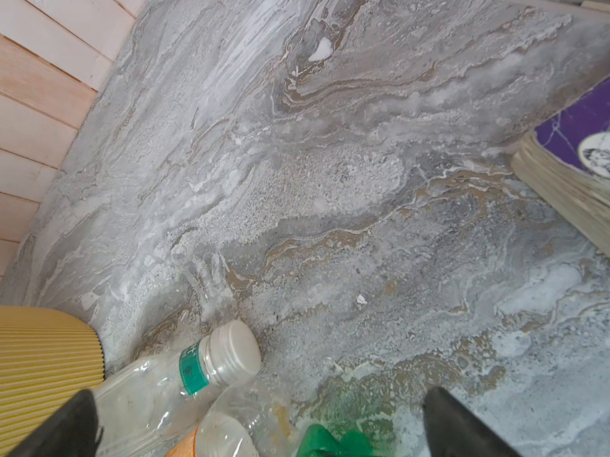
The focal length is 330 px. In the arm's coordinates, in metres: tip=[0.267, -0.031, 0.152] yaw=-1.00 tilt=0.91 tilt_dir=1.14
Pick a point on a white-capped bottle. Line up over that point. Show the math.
White-capped bottle: at (151, 401)
Spot straight below the gripper: (395, 359)
Offset right in the picture ≈ -0.161 m
Offset up in the picture ≈ -0.034 m
Picture right, in the arm's axes = (cos(yaw), sin(yaw)) = (cos(-1.00), sin(-1.00)) = (0.540, -0.841)
Picture up, in the arm's axes = (-sin(yaw), cos(yaw)) = (0.841, 0.540)
Move = offset right × picture right + offset up × picture up = -0.161 × (0.540, -0.841) + (-0.034) × (0.841, 0.540) = (-0.116, 0.117) m
New position = tip + move = (0.267, -0.031) + (-0.116, 0.117) = (0.151, 0.086) m
Distance to move = √((-0.116)² + 0.117²) = 0.165 m
Lined up to begin with (within 0.02 m)? 0.165 ≥ 0.02, so no
